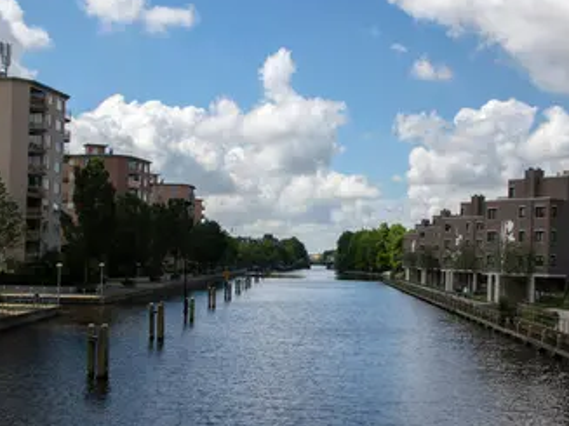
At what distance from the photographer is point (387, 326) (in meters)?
75.9

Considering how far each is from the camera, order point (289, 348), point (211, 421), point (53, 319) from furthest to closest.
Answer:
point (53, 319), point (289, 348), point (211, 421)

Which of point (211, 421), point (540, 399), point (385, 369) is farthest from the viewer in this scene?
point (385, 369)

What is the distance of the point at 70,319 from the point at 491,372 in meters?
38.2

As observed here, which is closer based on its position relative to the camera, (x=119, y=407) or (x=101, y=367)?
(x=119, y=407)

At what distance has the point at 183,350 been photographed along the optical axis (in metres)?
52.9

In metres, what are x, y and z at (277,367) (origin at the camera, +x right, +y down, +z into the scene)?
(-0.37, 8.18, 45.46)

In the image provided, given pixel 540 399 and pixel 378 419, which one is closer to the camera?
pixel 378 419

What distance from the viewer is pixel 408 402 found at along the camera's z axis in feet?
115

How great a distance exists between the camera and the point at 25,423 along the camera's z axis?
2887 cm

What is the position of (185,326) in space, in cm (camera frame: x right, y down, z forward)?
(-796, 910, 6958)

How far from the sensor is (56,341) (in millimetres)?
53842

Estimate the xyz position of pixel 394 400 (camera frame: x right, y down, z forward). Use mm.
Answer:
(4522, 7753, 35329)

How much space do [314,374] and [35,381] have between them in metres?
13.4

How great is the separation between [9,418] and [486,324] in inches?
2103

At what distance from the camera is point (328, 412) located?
32.2 m

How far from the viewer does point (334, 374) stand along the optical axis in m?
43.2

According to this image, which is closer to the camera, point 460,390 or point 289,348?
point 460,390

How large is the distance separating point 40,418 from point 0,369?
12444mm

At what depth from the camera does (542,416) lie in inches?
1272

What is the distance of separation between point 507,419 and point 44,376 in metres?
20.7

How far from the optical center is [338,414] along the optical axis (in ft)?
105
